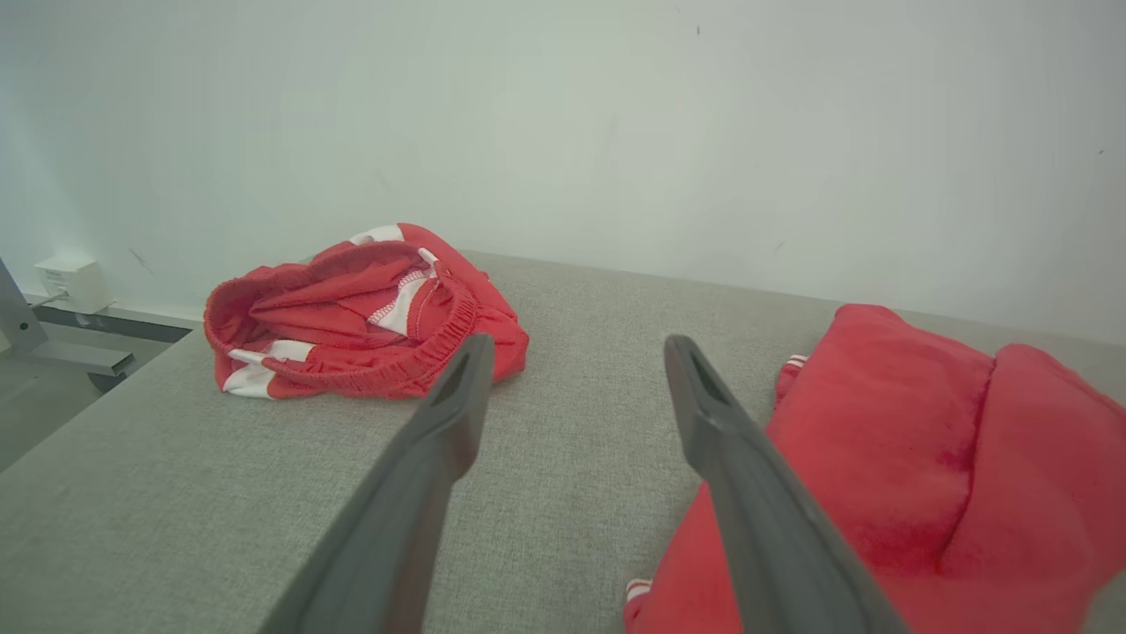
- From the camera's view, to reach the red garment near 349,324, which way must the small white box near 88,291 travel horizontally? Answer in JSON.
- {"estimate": "right"}
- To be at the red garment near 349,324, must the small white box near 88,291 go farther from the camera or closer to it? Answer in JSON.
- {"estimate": "closer"}
